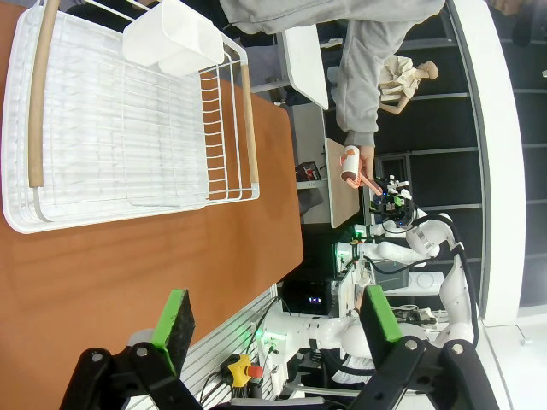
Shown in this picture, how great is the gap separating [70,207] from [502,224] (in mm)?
4010

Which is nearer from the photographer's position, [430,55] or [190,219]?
[190,219]

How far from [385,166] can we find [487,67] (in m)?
1.86

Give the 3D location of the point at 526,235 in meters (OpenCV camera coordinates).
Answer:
(3.140, 0.320, 2.927)

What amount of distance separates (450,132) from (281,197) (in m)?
3.25

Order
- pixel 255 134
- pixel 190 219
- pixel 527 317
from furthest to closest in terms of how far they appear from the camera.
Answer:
pixel 527 317 > pixel 255 134 > pixel 190 219

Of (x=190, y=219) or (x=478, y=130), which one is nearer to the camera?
(x=190, y=219)

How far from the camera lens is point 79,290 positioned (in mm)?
351

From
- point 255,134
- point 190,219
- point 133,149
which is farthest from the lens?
point 255,134

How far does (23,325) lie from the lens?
262mm

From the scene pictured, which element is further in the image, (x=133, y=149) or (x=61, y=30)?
(x=133, y=149)

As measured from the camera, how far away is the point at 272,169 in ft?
3.22

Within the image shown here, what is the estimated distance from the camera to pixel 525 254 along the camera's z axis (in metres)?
2.96

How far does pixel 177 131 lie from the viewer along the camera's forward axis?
1.872 ft

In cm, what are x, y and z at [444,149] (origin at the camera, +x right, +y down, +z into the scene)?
(209.6, -74.4, 336.3)

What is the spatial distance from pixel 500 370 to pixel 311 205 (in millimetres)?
2578

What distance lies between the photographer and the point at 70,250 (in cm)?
34.6

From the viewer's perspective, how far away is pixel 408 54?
10.862 ft

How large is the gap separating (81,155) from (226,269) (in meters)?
0.42

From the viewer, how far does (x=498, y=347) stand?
101.94 inches

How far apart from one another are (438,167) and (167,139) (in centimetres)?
367.3

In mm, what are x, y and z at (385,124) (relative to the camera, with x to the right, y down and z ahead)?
(1393, -1064, 3598)

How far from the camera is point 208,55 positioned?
456 mm
